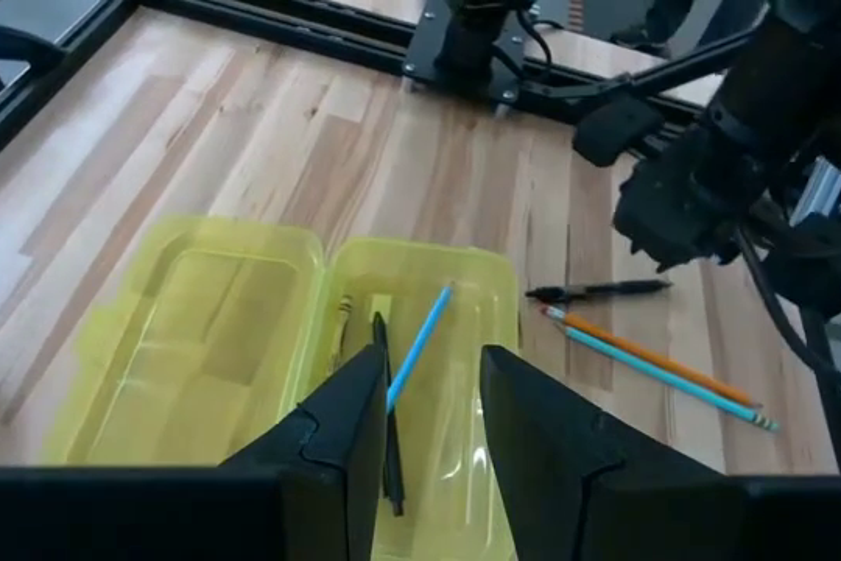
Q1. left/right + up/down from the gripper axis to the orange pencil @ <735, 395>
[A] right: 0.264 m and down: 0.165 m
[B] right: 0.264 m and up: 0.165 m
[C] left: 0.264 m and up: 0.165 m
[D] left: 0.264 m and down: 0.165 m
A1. [A]

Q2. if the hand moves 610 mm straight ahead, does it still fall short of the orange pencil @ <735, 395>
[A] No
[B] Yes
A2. [A]

